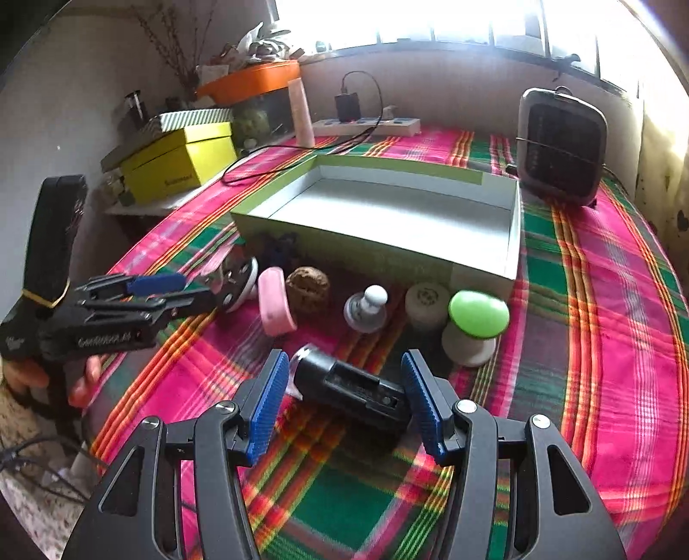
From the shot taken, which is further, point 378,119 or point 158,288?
point 378,119

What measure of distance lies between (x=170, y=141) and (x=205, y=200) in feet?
0.606

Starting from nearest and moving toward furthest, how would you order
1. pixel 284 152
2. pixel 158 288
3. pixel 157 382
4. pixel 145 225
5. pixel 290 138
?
pixel 157 382, pixel 158 288, pixel 284 152, pixel 290 138, pixel 145 225

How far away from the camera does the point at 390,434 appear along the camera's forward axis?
107 millimetres

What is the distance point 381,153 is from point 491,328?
13.70 inches

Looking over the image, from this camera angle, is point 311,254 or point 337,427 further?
point 311,254

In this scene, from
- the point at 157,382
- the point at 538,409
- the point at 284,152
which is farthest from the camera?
the point at 284,152

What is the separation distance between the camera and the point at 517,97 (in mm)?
373

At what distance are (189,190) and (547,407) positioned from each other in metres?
0.607

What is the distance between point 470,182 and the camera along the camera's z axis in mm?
228

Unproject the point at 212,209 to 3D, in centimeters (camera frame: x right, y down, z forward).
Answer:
(-18.7, -11.5, 33.9)

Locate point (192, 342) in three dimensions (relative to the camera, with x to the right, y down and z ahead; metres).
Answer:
(-0.114, 0.040, 0.176)

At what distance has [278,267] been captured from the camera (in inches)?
7.79

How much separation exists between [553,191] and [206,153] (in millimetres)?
593

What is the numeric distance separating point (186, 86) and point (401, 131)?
72.5 centimetres

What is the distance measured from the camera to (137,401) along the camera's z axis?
5.57 inches

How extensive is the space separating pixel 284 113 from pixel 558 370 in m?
0.762

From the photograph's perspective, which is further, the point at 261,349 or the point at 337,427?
the point at 261,349

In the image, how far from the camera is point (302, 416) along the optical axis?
5.05 inches

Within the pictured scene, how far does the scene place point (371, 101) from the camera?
553 millimetres

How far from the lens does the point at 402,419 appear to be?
0.103 m

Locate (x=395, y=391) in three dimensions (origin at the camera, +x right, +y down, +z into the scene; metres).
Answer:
(0.024, 0.046, 0.112)

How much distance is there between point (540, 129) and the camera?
19.6 centimetres
